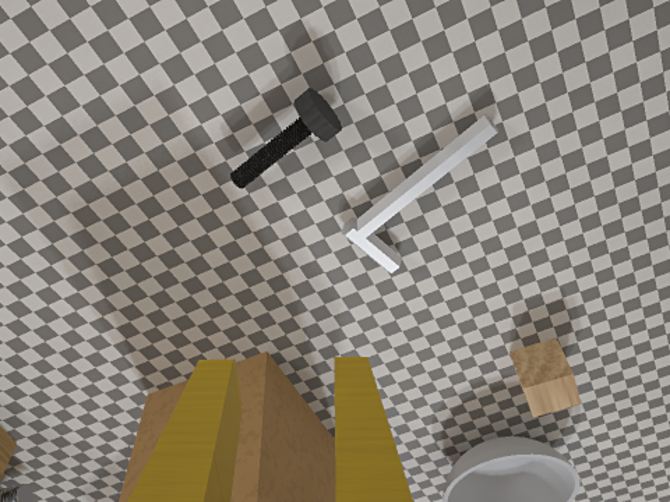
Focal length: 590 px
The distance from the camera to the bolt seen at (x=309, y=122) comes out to 21.0 cm.
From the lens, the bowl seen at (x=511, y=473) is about 37.4 cm away.
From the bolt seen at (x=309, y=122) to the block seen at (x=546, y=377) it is 17.8 cm.
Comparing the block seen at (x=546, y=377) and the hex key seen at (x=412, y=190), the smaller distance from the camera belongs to the hex key.
